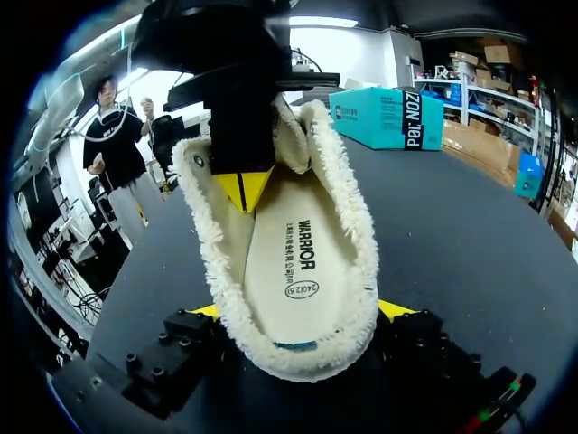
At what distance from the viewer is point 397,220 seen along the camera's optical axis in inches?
6.65

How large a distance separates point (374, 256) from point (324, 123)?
0.247 ft

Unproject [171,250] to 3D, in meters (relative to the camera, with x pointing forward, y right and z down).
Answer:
(0.172, -0.142, 0.022)

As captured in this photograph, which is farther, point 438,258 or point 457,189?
point 457,189

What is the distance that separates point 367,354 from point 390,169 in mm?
279

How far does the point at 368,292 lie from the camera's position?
6.7 cm

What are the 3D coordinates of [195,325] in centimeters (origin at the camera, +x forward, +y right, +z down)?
(6.4, -4.4, 4.0)

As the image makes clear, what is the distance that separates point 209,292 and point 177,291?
0.033 m

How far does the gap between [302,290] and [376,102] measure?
401mm

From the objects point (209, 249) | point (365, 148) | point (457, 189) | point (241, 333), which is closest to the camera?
point (241, 333)

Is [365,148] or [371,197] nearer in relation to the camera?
[371,197]

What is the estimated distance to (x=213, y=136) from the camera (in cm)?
11.1

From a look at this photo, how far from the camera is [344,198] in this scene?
3.30 inches

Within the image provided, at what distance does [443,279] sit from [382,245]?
2.33 inches

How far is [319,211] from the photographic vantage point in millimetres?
124

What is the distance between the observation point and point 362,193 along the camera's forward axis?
0.216m

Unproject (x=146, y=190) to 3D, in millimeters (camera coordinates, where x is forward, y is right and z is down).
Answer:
(1092, -1199, -310)

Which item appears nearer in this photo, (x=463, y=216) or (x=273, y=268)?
(x=273, y=268)

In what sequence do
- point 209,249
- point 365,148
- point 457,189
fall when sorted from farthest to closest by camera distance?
point 365,148, point 457,189, point 209,249

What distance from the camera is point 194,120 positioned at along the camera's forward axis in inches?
95.33

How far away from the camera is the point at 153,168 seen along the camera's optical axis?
2.281 meters

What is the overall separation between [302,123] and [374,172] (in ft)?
0.621

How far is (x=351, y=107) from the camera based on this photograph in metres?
0.409
